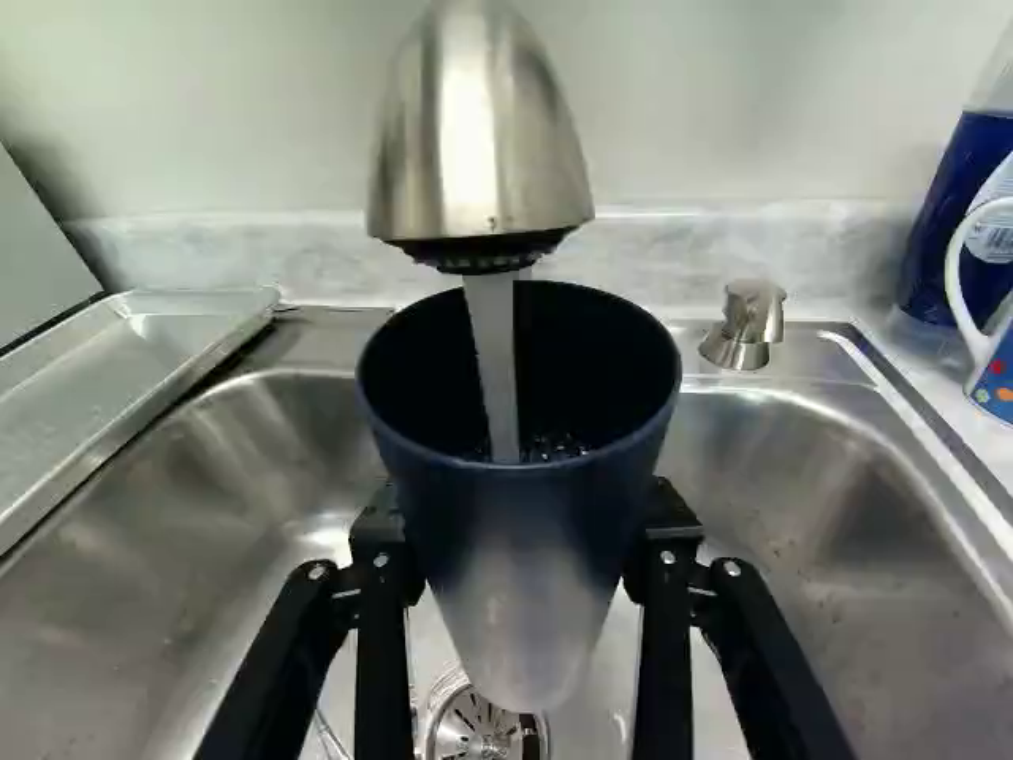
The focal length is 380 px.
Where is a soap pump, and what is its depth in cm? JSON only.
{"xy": [746, 326], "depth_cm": 28.3}
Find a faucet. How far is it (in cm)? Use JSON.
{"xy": [480, 144], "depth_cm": 7.3}
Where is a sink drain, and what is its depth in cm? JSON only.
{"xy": [477, 724], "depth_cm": 31.1}
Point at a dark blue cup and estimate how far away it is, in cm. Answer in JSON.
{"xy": [523, 556], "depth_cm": 8.1}
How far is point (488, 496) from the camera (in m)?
0.070
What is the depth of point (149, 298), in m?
0.429
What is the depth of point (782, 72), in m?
0.278
